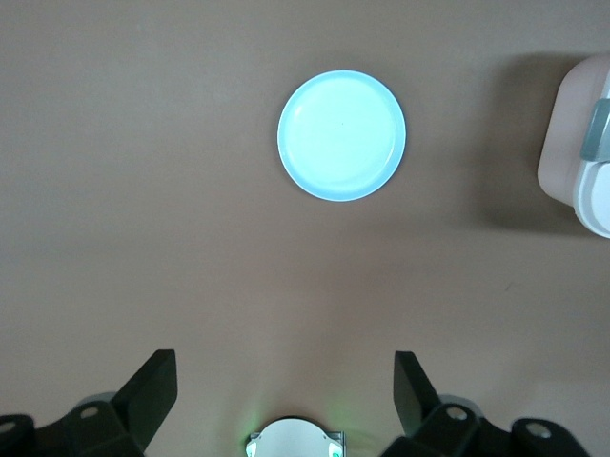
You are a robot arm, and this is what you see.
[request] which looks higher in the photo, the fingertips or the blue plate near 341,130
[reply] In the photo, the blue plate near 341,130 appears higher than the fingertips.
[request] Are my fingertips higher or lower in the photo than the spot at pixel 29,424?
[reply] The fingertips are higher in the photo.
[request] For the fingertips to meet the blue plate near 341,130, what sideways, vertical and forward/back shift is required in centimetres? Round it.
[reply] 6 cm to the right, 18 cm up and 40 cm forward in the hand's frame.
